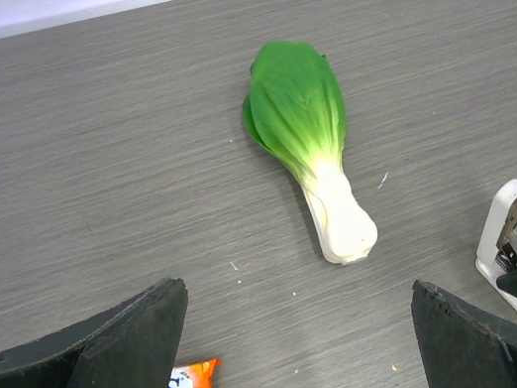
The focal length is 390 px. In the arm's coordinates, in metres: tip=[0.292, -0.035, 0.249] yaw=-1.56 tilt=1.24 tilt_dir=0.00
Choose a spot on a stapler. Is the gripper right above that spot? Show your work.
Stapler: pixel (504, 233)
Where the gripper would land: (295, 346)
Error right in the image ≈ 0.183 m
Error up in the image ≈ 0.087 m
Image right, in the arm's axes = (cos(yaw), sin(yaw)) = (cos(-1.56), sin(-1.56)) = (0.011, -1.000)
Image up, in the arm's axes = (-sin(yaw), cos(yaw)) = (1.000, 0.011)
Move = error right * image right + error up * image up = 0.183 * (0.011, -1.000) + 0.087 * (1.000, 0.011) = (0.089, -0.182) m
New position = tip + move = (0.292, -0.035) + (0.089, -0.182) = (0.381, -0.217) m
Distance to move = sqrt(0.089^2 + (-0.182)^2) = 0.203 m
Lined up (within 0.02 m)? 0.203 >= 0.02, so no
